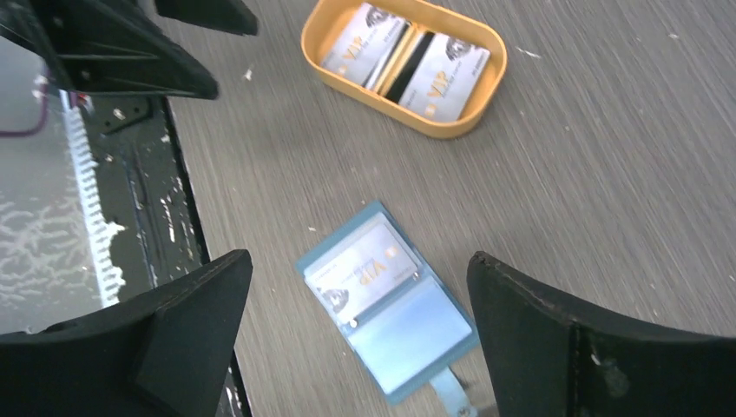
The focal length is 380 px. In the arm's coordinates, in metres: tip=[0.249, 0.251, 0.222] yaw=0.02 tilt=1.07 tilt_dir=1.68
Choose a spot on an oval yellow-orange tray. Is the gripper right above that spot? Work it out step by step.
Oval yellow-orange tray: at (437, 19)
Where the gripper would land: (397, 274)
Error right in the picture ≈ 0.047 m
Error up in the picture ≈ 0.234 m
Picture right, in the arm's axes = (cos(yaw), sin(yaw)) = (cos(0.02), sin(0.02)) = (1.000, 0.020)
Picture up, in the arm's axes = (-sin(yaw), cos(yaw)) = (-0.020, 1.000)
Move = error right × picture right + error up × picture up = 0.047 × (1.000, 0.020) + 0.234 × (-0.020, 1.000) = (0.042, 0.235) m
Target = tip + move = (0.249, 0.251) + (0.042, 0.235) = (0.291, 0.486) m
Length of the move = √(0.042² + 0.235²) = 0.239 m
Lined up (within 0.02 m)? 0.239 ≥ 0.02, so no
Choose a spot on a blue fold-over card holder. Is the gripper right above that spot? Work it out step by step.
Blue fold-over card holder: at (404, 325)
Where the gripper would land: (397, 274)
Error right in the picture ≈ 0.005 m
Error up in the picture ≈ -0.045 m
Picture right, in the arm's axes = (cos(yaw), sin(yaw)) = (cos(0.02), sin(0.02)) = (1.000, 0.020)
Picture up, in the arm's axes = (-sin(yaw), cos(yaw)) = (-0.020, 1.000)
Move = error right × picture right + error up × picture up = 0.005 × (1.000, 0.020) + (-0.045) × (-0.020, 1.000) = (0.006, -0.045) m
Target = tip + move = (0.249, 0.251) + (0.006, -0.045) = (0.255, 0.206) m
Length of the move = √(0.006² + (-0.045)²) = 0.045 m
Lined up (within 0.02 m)? 0.045 ≥ 0.02, so no
